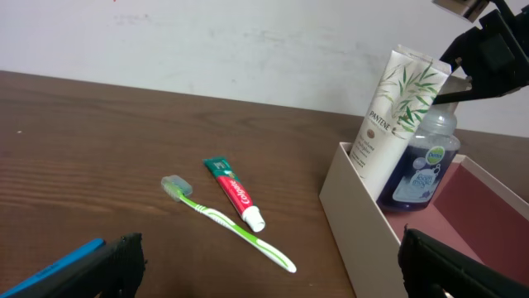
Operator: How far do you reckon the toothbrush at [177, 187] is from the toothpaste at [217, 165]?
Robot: 7 cm
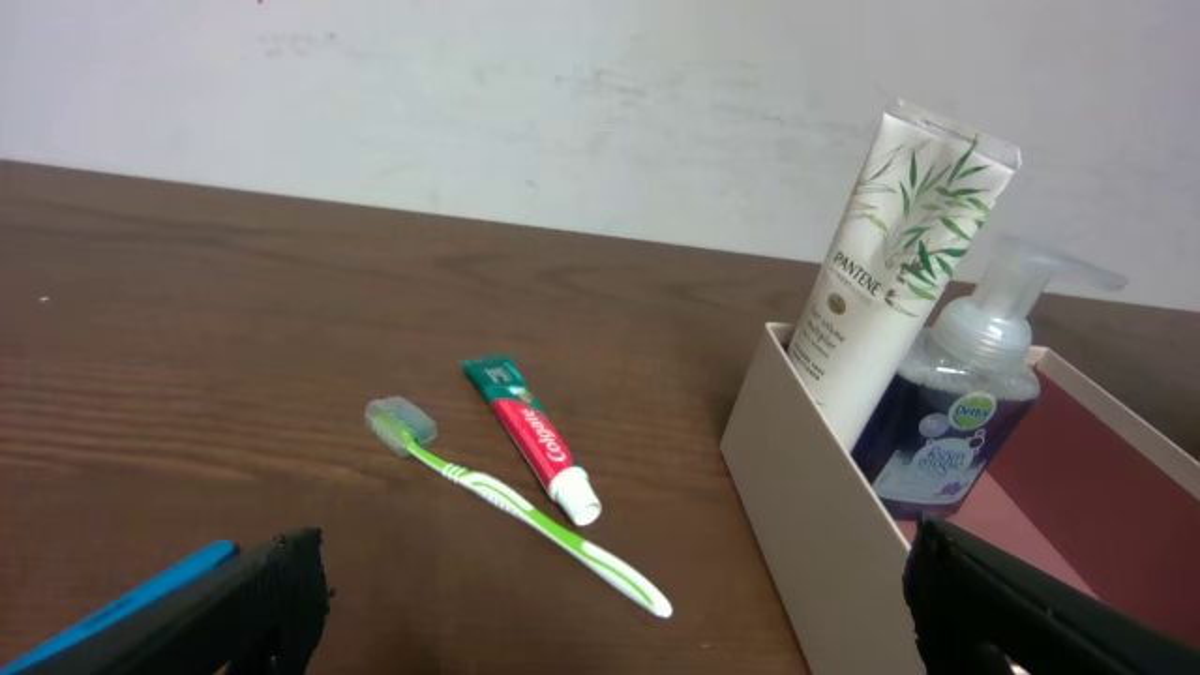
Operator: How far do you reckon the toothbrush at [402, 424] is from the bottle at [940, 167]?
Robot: 28 cm
